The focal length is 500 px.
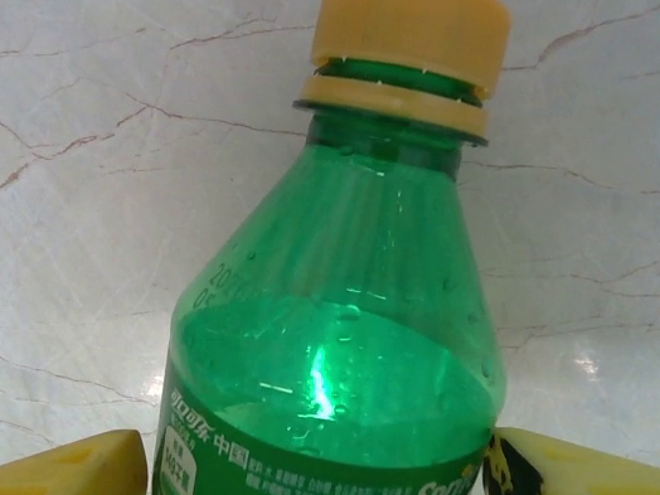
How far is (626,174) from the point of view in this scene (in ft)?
0.35

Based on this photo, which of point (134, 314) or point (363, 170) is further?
point (134, 314)

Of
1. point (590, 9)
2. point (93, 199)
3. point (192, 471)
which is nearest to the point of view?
point (192, 471)

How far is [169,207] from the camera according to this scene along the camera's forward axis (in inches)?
4.91

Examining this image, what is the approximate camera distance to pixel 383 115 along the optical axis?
75 mm

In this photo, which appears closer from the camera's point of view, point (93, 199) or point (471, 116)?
point (471, 116)

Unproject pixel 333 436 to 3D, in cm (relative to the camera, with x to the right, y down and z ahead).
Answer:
(0.0, 2.6, 6.6)

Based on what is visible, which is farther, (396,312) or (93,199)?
(93,199)

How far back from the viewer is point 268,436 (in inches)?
2.61

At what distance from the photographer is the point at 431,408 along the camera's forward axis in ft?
0.23

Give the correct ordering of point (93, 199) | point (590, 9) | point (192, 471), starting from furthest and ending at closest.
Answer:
1. point (93, 199)
2. point (590, 9)
3. point (192, 471)

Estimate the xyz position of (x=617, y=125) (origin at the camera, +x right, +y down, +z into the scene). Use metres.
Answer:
(0.059, -0.025, 0.105)

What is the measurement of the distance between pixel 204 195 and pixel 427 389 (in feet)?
0.25

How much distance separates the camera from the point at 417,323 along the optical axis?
0.07 metres

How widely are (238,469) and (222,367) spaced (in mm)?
14

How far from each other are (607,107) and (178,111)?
9.5cm

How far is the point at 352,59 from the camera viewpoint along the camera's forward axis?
7.6 centimetres

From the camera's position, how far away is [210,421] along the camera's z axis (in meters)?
0.07

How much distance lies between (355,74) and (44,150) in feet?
0.31

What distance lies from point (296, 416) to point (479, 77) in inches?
2.21

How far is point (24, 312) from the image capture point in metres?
0.14

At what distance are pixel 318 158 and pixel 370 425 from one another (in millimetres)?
42

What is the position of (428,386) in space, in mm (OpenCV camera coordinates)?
(14, 20, 71)
